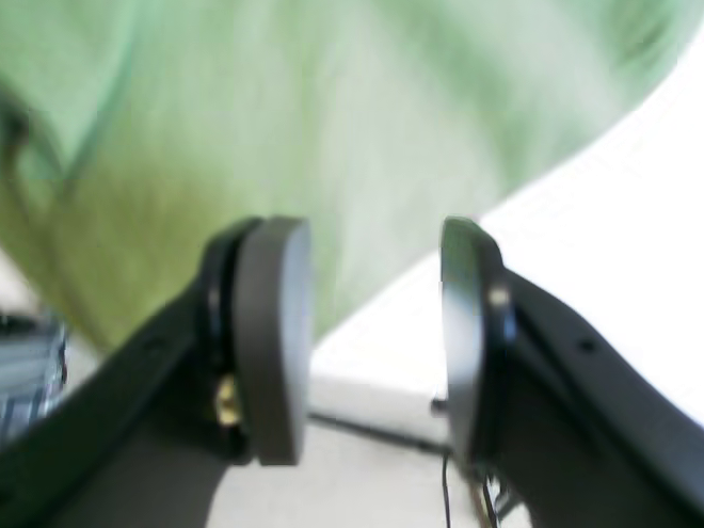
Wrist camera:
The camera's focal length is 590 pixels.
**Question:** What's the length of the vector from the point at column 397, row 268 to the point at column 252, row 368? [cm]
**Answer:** ~9 cm

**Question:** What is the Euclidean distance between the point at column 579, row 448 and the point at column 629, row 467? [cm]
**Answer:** ~1 cm

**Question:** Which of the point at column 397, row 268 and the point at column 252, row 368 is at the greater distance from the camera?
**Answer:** the point at column 397, row 268

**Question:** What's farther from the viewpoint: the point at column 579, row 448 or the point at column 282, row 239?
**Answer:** the point at column 282, row 239

